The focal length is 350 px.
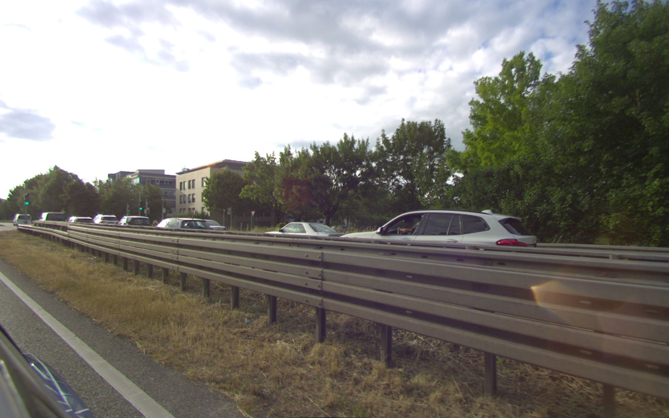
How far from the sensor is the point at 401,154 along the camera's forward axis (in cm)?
3265

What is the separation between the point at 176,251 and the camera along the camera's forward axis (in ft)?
21.8

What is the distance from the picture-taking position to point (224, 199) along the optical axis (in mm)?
70635

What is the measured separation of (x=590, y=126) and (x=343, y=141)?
23.7 m

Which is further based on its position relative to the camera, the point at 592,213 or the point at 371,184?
the point at 371,184

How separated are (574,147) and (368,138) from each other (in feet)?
79.9

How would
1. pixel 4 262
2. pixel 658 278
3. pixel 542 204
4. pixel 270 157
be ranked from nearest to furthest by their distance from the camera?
pixel 658 278 < pixel 4 262 < pixel 542 204 < pixel 270 157

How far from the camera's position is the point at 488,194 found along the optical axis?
61.5 ft

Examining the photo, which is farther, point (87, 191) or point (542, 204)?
point (87, 191)

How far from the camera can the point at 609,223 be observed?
48.7 ft

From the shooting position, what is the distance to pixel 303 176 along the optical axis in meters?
33.8

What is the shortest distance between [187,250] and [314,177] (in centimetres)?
2673

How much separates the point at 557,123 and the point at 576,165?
2.85 meters

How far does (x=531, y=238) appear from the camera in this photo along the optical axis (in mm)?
5901

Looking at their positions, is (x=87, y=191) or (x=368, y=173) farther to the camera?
(x=87, y=191)

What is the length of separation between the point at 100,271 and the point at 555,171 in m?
18.5

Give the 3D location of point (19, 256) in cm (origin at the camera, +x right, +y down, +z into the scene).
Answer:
(-1072, 165, 1203)

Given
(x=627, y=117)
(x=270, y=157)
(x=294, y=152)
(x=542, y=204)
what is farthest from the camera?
(x=270, y=157)

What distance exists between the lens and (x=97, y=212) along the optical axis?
7088 cm

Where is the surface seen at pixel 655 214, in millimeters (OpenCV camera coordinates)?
(13074, 247, 13948)

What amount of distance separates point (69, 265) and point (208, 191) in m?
66.4

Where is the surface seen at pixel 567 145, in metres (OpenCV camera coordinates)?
(11.45, -2.94, 16.73)

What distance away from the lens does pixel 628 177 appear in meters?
14.7
